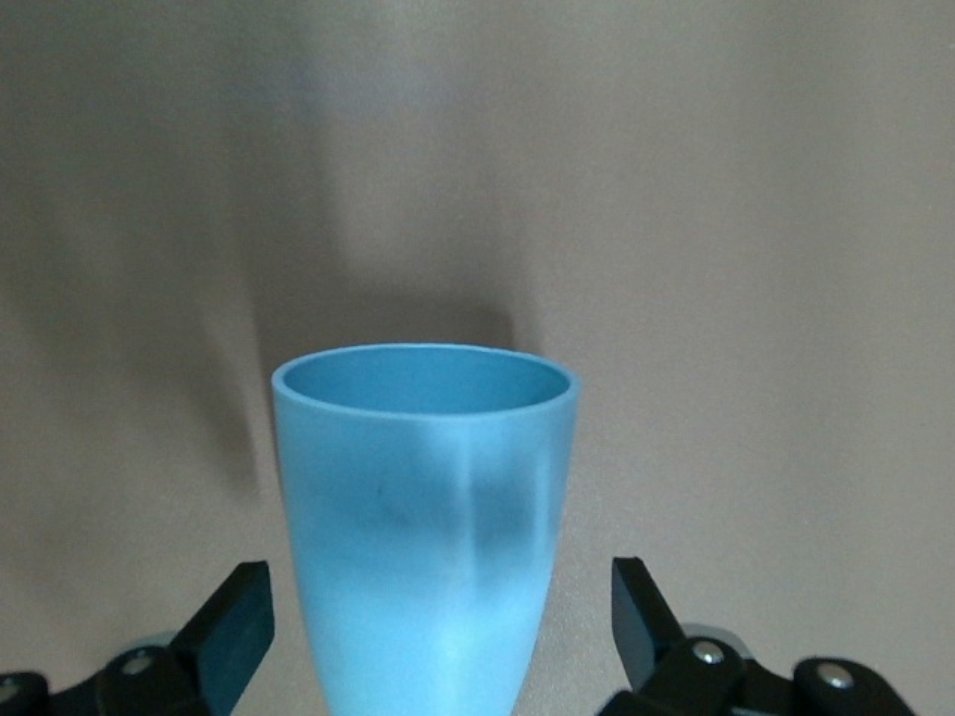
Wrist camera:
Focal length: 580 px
### Is the cup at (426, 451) higher or lower than the gripper's aim point in the wrist camera, and by what distance?
[1] down by 4.6 centimetres [2] up by 4.6 centimetres
2

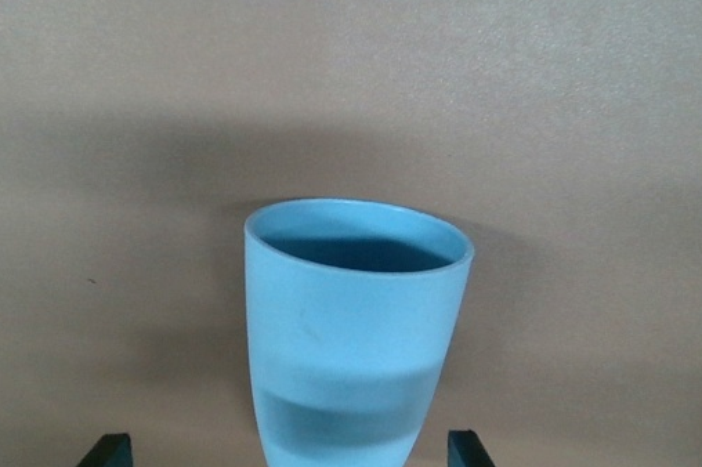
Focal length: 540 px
### Is the cup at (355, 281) higher or lower than the gripper's aim point in the wrist camera, and by what distance?
[1] up by 4.9 centimetres [2] down by 4.9 centimetres
1

